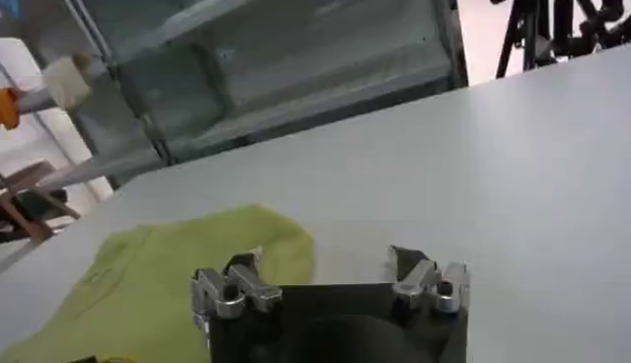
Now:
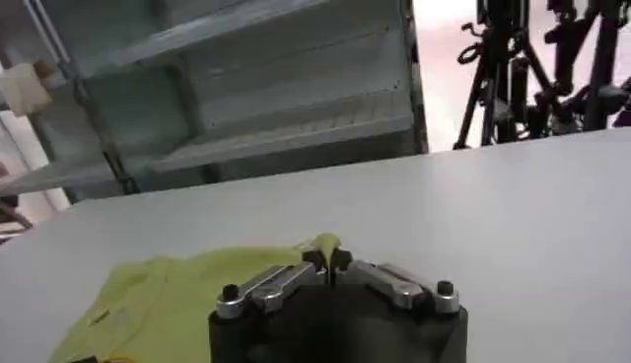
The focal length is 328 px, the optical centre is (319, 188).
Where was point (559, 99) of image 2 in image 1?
[606, 25]
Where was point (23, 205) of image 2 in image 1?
[71, 200]
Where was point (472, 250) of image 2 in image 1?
[555, 146]
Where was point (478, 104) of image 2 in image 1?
[514, 46]
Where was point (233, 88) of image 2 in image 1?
[259, 61]
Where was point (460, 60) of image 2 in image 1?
[493, 0]
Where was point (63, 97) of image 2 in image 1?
[102, 87]
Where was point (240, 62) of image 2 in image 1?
[263, 33]
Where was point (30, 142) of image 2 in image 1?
[71, 139]
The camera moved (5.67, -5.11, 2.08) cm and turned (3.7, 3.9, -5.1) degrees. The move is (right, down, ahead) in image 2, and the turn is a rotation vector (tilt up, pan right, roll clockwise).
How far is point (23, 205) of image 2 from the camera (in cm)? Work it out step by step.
In image 1: (71, 200)
Lens distortion: small
Without the rotation = (71, 200) rotated by (-3.7, -3.9, 5.1) degrees = (32, 198)
Disparity in x = 32 - 23 = 9 px, too small to triangulate
Depth by eye ≈ 232.0 cm
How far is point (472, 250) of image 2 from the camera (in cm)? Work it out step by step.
In image 1: (555, 146)
Lens distortion: small
Without the rotation = (555, 146) rotated by (-3.7, -3.9, 5.1) degrees = (524, 188)
Disparity in y = 188 - 250 = -62 px
Pixels from centre = 188 - 188 = 0 px
Depth = (focal length * move down - pixels from centre * move ahead) / disparity = (328 * (-5.11) - 0 * 2.08) / (-62) = (-1676.08 - 0) / (-62) = -1676.08 / (-62) = 27.0 cm
